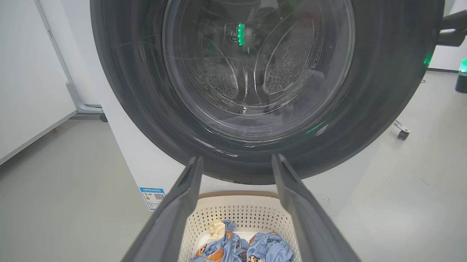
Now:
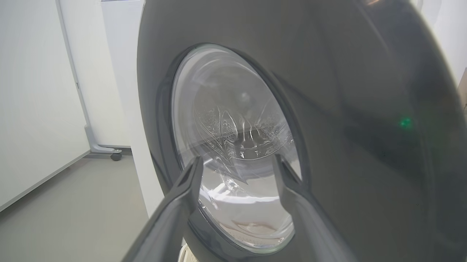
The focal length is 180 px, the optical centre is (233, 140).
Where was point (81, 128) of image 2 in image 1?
[63, 85]
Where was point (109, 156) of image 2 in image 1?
[98, 117]
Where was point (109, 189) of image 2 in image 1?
[99, 151]
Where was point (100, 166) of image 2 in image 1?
[89, 128]
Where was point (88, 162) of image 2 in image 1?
[76, 124]
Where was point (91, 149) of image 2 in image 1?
[77, 109]
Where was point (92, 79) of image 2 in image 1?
[65, 24]
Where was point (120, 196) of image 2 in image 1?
[111, 159]
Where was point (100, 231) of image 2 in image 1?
[90, 197]
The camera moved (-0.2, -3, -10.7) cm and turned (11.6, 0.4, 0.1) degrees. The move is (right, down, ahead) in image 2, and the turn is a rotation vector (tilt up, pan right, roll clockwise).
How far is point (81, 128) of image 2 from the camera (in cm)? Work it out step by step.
Same point in image 1: (63, 85)
Lens distortion: too large to triangulate
Depth by eye: about 110.0 cm
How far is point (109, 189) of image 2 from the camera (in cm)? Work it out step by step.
Same point in image 1: (99, 151)
Lens distortion: small
Corrected for the turn = (99, 151) rotated by (-11.6, -0.4, -0.1) degrees = (92, 189)
Parallax in x = 92 - 109 = -17 px
Pixels from centre = 92 - 233 = -141 px
Depth = (focal length * move right - pixels from centre * move ahead) / parallax = (180 * (-0.2) - (-141) * (-10.7)) / (-17) = (-36 - 1508.7) / (-17) = -1544.7 / (-17) = 90.9 cm
